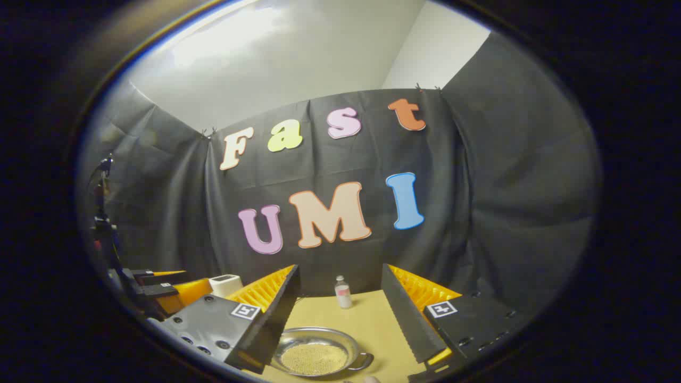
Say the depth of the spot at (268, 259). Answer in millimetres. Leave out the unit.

845

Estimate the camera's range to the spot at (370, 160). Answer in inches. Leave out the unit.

34.4

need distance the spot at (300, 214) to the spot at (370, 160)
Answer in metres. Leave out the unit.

0.480

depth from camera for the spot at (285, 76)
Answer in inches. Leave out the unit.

54.1

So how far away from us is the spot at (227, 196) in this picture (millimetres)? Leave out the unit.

930

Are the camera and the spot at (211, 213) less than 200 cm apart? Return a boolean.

True

